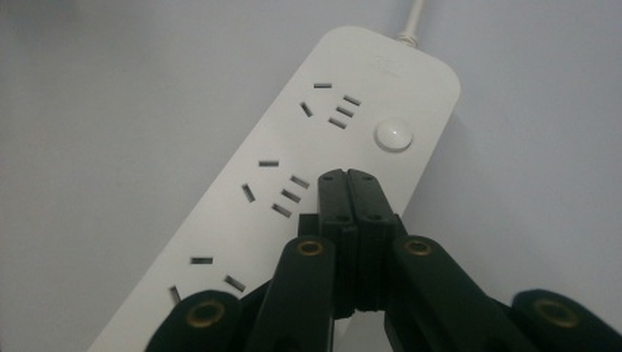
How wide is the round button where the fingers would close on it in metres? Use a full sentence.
The estimated width of the round button is 0.014 metres.
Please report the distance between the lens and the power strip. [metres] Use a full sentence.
The camera depth at the power strip is 0.132 metres.
